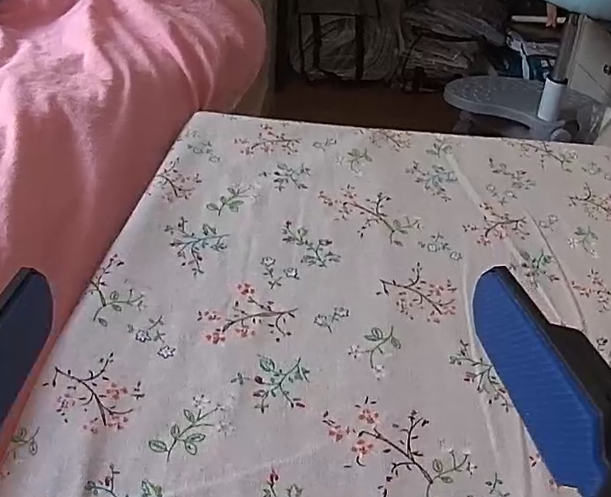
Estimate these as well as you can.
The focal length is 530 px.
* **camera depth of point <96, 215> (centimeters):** 36.0
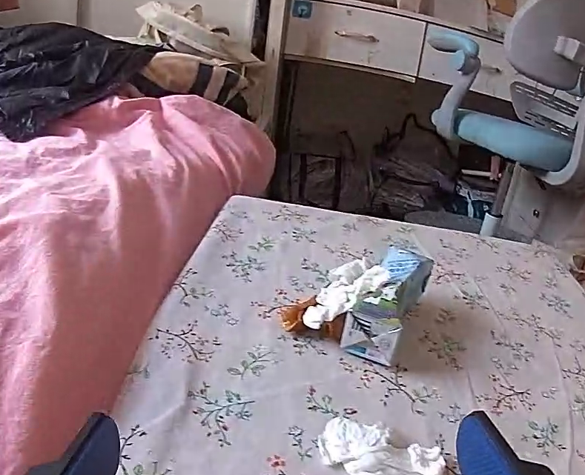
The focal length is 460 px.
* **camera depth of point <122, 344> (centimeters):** 31.9
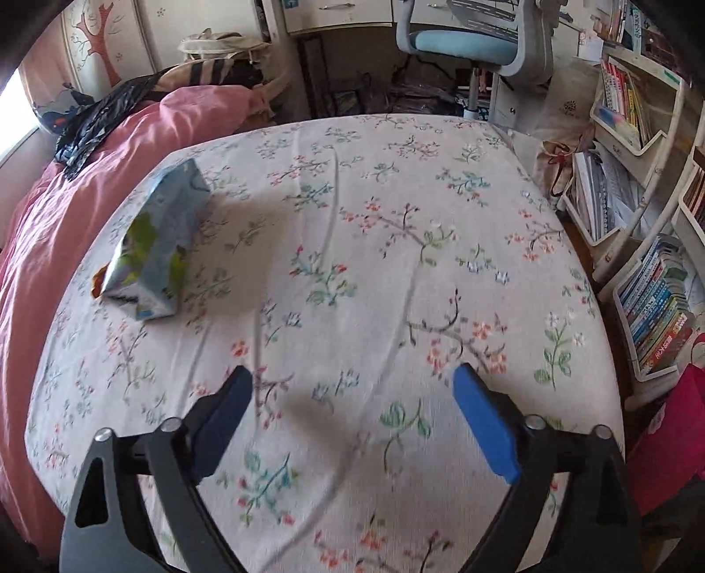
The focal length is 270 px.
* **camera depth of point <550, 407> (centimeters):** 9.5
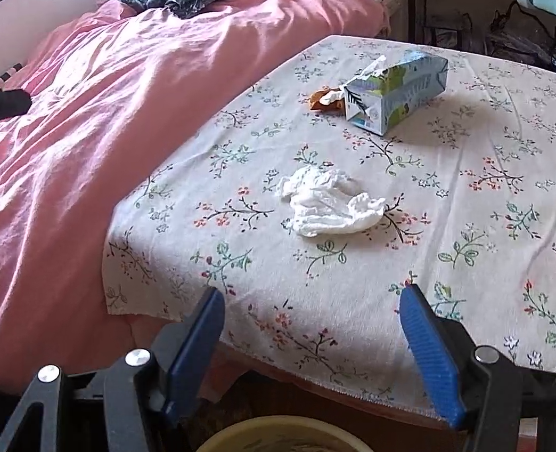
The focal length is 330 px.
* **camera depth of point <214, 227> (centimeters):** 23.2
